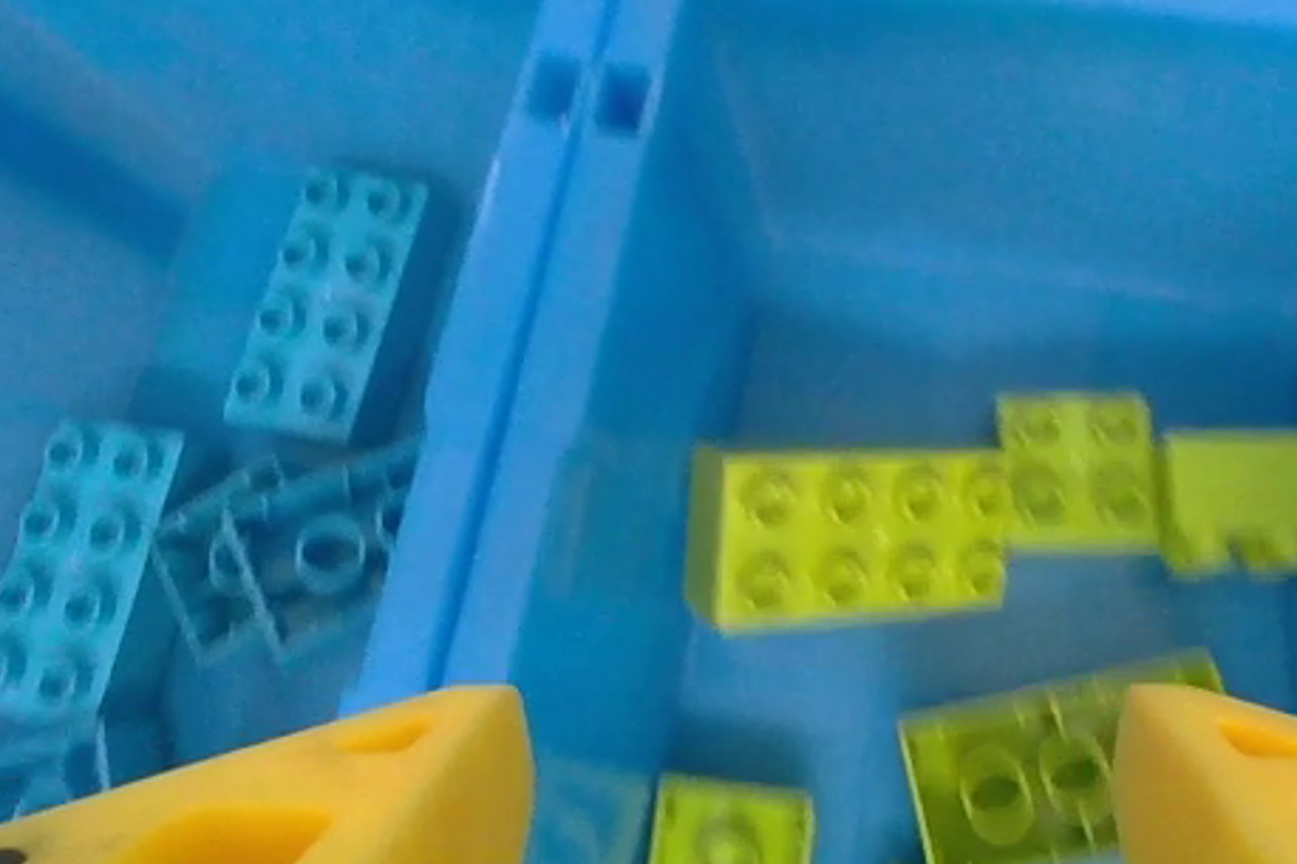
<question>Find the true width of the lime brick near (805, 539). I need it in mm. Leave out the unit.</question>
<answer>32</answer>
<question>Work out how far the blue brick near (341, 321) is from the camera's viewpoint. I need it in mm. Leave out the unit.</question>
<answer>256</answer>
<question>width of the blue brick near (341, 321)? I need it in mm. Leave out the unit.</question>
<answer>36</answer>
<question>From end to end, how long is the lime brick near (805, 539)? I need it in mm. Leave out the unit.</question>
<answer>62</answer>
<question>Longest visible extent of the blue brick near (341, 321)? I need it in mm. Leave out the unit.</question>
<answer>64</answer>
<question>Depth of the lime brick near (805, 539) from the viewer? I need it in mm. Leave out the unit.</question>
<answer>212</answer>
